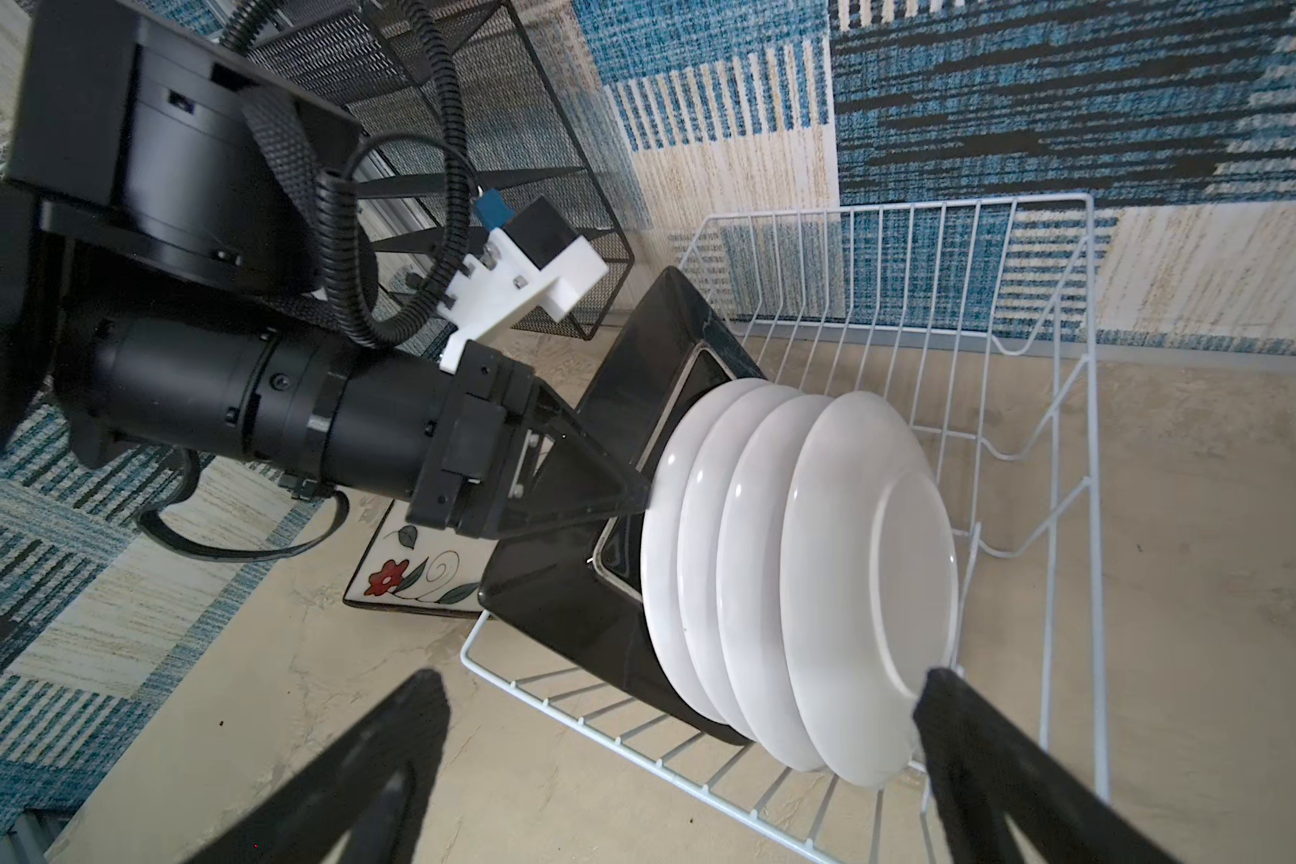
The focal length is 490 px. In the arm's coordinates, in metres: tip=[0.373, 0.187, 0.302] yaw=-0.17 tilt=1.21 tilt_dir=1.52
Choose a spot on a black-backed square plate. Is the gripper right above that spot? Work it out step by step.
Black-backed square plate: pixel (569, 613)
Going straight down, the gripper lands at: (829, 832)
Error right in the picture ≈ -0.093 m
Error up in the picture ≈ 0.067 m
Picture right, in the arm's axes = (cos(yaw), sin(yaw)) = (cos(-0.17), sin(-0.17)) = (0.986, -0.169)
Picture up, in the arm's axes = (-sin(yaw), cos(yaw)) = (0.169, 0.986)
Move = error right × picture right + error up × picture up = -0.093 × (0.986, -0.169) + 0.067 × (0.169, 0.986) = (-0.080, 0.082) m
New position = tip + move = (0.373, 0.187) + (-0.080, 0.082) = (0.293, 0.269) m
Length of the move = √((-0.080)² + 0.082²) = 0.115 m
Lined up (within 0.02 m)? 0.115 ≥ 0.02, so no
